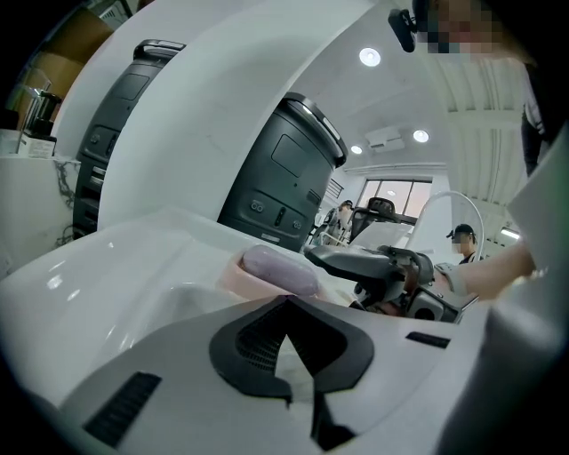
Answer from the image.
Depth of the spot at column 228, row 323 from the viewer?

Estimated at 6.2 cm.

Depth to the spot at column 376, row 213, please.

114.0 cm from the camera.

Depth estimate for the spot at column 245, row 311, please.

Its depth is about 7.8 cm.

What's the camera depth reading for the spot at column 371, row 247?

About 87.2 cm from the camera.

